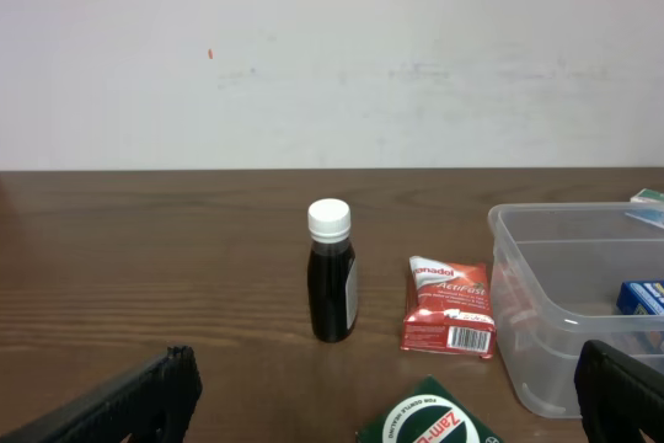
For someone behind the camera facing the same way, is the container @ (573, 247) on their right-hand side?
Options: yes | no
yes
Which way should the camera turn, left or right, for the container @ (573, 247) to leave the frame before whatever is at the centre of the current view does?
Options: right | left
left
